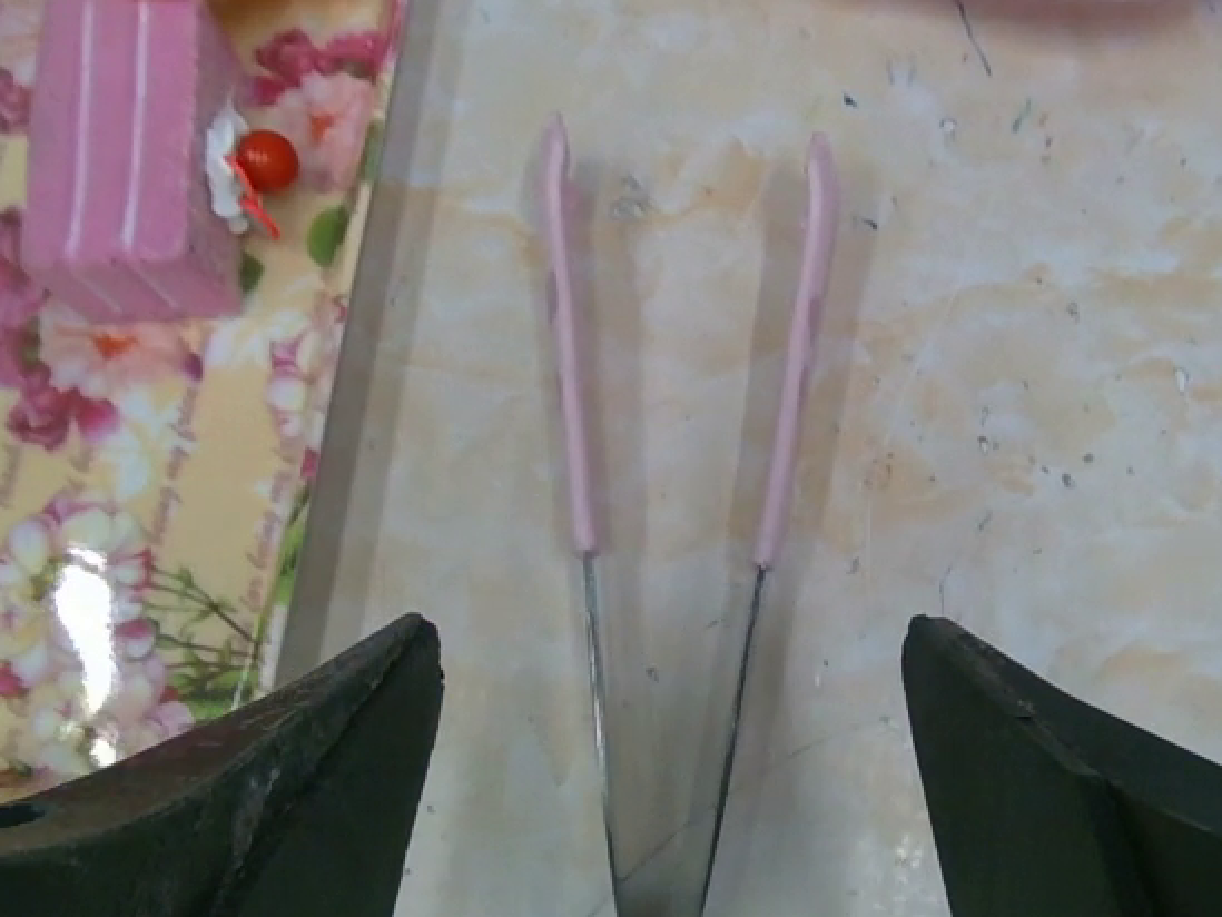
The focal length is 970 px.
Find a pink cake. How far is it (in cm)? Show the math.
Location: (130, 248)
Edge pixels: (30, 153), (206, 159)
Span in the image = √((206 - 30)² + (159 - 153)²) = 176 px
True span ≈ 3.5 cm
Distance = focal length · true span / span in the image = 970 · 3.5 / 176 = 19.3 cm
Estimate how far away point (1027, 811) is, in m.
0.10
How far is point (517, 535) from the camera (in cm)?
21.3
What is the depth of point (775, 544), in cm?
21.5
